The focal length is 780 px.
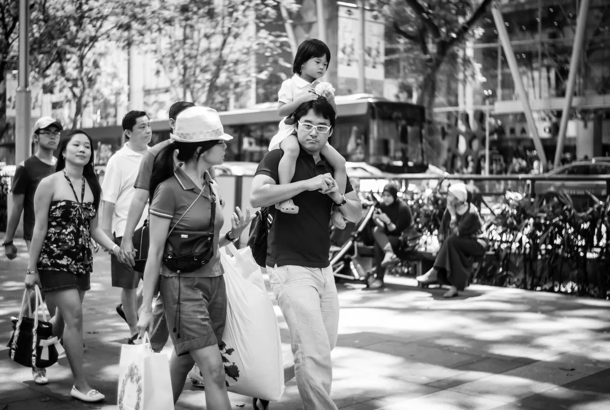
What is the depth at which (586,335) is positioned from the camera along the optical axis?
7.24 meters

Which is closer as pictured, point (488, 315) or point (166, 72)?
point (488, 315)

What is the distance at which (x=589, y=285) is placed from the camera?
958 centimetres

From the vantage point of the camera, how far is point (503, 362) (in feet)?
20.4

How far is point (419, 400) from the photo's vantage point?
17.0ft

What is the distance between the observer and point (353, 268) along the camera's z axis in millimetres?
11117

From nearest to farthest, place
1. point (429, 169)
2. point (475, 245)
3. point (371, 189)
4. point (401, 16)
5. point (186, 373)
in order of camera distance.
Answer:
point (186, 373), point (475, 245), point (371, 189), point (401, 16), point (429, 169)

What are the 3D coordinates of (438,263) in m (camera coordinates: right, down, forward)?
(1.65, 0.73, 9.66)

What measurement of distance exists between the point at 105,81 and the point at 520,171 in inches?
794

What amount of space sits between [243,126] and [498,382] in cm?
2288

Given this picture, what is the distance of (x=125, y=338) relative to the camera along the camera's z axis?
22.9ft

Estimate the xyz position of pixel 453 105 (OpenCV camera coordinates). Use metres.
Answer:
(8.04, -5.41, 42.25)

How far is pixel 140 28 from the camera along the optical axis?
27.2 metres

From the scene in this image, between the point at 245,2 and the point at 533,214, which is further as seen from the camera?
the point at 245,2

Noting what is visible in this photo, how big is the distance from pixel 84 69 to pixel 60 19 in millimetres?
5098

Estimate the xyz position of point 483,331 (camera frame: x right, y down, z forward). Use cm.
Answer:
(171, 121, 744)

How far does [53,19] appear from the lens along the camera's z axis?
24.3 metres

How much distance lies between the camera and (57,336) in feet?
18.6

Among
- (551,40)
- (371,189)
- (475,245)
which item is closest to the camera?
(475,245)

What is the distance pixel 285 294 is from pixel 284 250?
23 centimetres

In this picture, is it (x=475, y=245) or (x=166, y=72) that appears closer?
(x=475, y=245)

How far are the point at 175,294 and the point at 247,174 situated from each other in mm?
12587

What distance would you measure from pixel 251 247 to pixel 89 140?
5.70 ft
